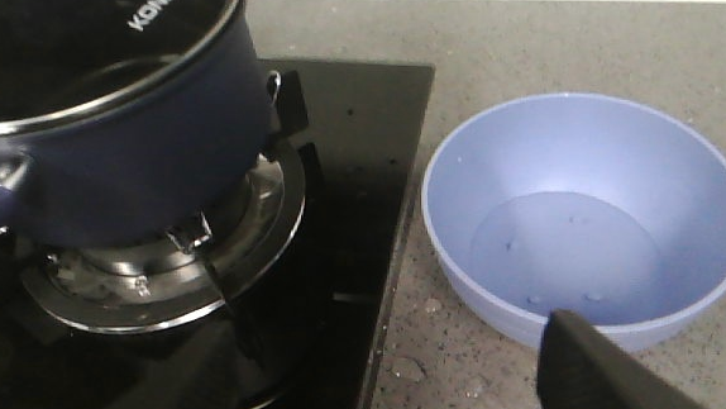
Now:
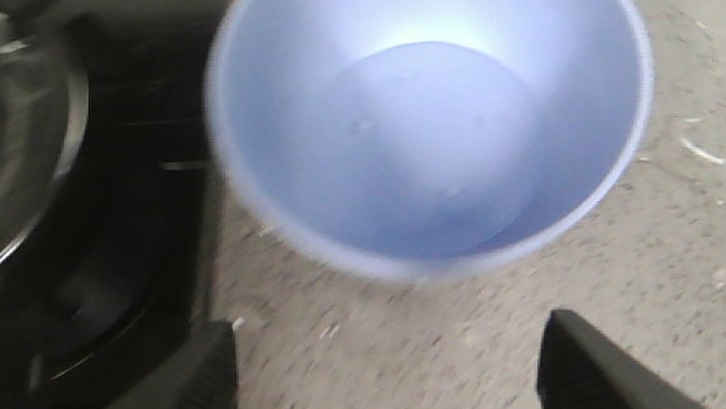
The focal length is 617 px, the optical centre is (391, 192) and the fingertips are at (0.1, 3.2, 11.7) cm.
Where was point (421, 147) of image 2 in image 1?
[560, 267]
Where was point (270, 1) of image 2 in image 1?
[464, 144]
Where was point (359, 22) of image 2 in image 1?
[519, 170]
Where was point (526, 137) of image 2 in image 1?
[648, 271]
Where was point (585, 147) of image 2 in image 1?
[697, 280]
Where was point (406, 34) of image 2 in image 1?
[553, 184]
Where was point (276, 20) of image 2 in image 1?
[462, 159]
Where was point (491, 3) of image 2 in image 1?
[623, 168]
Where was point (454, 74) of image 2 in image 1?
[589, 217]
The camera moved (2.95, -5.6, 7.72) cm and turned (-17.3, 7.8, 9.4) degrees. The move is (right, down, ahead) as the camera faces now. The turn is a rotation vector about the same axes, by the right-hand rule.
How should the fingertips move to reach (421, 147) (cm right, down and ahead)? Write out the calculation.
Match in image 1: (560, 267)
Lens distortion: small
Without the rotation = (560, 267) rotated by (17.3, -7.8, -9.4) degrees = (469, 59)
Disparity in y = 59 − 147 = -88 px
Pixels from centre = 59 − 192 = -133 px
Depth = (focal length × move down − pixels from centre × move ahead) ÷ disparity = (617 × (-5.6) − (-133) × 7.72) ÷ (-88) = (-3455.2 − (-1026.76)) ÷ (-88) = -2428.44 ÷ (-88) = 27.6 cm
Right of the camera = (x − centre x) × depth ÷ focal length = (421 − 391) × 27.6 ÷ 617 = 1.3 cm
Down from the camera = (y − centre y) × depth ÷ focal length = (147 − 192) × 27.6 ÷ 617 = -2.0 cm
Offset = (right, down, depth) − fingertips = (1.3, -2.0, 27.6) − (0.1, 3.2, 11.7) = (1.2, -5.2, 15.9) cm
Would closing now pinch that exact spot? no
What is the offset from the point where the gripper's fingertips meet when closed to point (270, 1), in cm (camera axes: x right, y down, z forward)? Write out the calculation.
Match in image 1: (464, 144)
Lens distortion: small
Without the rotation = (464, 144) rotated by (17.3, -7.8, -9.4) degrees = (356, -58)
Disparity in x = 356 − 270 = 86 px
Pixels from centre = 356 − 391 = -35 px
Depth = (focal length × move right − pixels from centre × move ahead) ÷ disparity = (617 × 2.95 − (-35) × 7.72) ÷ 86 = (1820.15 − (-270.2)) ÷ 86 = 2090.35 ÷ 86 = 24.3 cm
Right of the camera = (x − centre x) × depth ÷ focal length = (270 − 391) × 24.3 ÷ 617 = -4.8 cm
Down from the camera = (y − centre y) × depth ÷ focal length = (1 − 192) × 24.3 ÷ 617 = -7.5 cm
Offset = (right, down, depth) − fingertips = (-4.8, -7.5, 24.3) − (0.1, 3.2, 11.7) = (-4.9, -10.7, 12.6) cm
Would closing now pinch that exact spot? no
